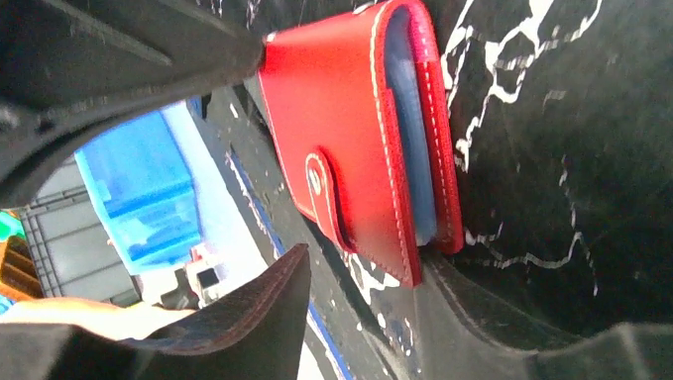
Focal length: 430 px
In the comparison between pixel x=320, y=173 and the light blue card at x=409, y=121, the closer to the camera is the light blue card at x=409, y=121.
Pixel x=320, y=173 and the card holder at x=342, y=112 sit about 3.4 cm from each other.
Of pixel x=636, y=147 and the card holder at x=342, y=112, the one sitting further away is the card holder at x=342, y=112.
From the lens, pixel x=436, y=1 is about 10.5 cm away.
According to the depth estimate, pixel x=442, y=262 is 11.8 cm from the camera.
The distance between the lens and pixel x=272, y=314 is 9.7 cm.
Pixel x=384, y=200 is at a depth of 12.4 cm.
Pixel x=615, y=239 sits 8.5 cm from the camera.
